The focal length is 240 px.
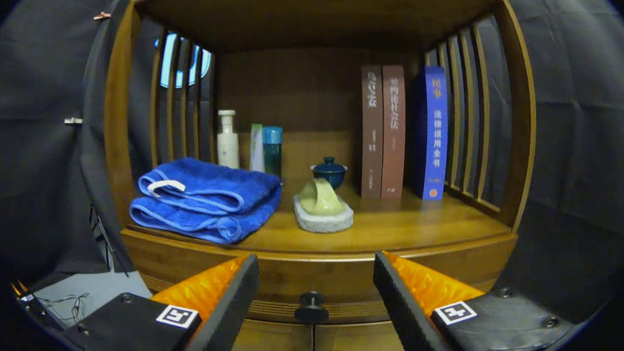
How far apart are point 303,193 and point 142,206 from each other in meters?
0.235

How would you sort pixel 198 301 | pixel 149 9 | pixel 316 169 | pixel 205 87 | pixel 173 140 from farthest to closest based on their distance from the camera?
pixel 205 87
pixel 316 169
pixel 173 140
pixel 149 9
pixel 198 301

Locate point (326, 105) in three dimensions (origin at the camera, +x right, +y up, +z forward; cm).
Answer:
(3.5, 18.9, 55.1)

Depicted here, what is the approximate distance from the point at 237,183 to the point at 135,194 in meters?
0.156

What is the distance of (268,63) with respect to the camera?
20.93 inches

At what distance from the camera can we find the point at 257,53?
0.525 m

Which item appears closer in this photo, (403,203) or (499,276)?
(499,276)

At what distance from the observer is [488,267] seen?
23.1 cm

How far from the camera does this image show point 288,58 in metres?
0.525

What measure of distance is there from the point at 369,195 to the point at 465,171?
184mm

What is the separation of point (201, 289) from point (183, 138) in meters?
0.415

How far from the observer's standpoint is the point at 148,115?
2.852 feet

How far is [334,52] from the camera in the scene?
51.4 cm

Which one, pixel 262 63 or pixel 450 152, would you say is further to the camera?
pixel 262 63

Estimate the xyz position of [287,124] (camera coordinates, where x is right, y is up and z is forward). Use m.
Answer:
(-0.059, 0.139, 0.570)

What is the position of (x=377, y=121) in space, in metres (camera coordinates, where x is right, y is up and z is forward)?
(0.111, 0.106, 0.394)

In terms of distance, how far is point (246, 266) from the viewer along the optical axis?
125 mm

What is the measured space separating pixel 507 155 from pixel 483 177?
0.549 metres

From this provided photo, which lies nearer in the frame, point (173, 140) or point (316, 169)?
point (173, 140)

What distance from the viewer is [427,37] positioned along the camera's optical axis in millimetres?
382

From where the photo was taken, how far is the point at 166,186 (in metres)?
0.281

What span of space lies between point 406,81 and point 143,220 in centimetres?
61.7

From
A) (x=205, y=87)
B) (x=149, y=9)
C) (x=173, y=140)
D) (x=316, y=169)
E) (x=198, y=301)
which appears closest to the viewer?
(x=198, y=301)
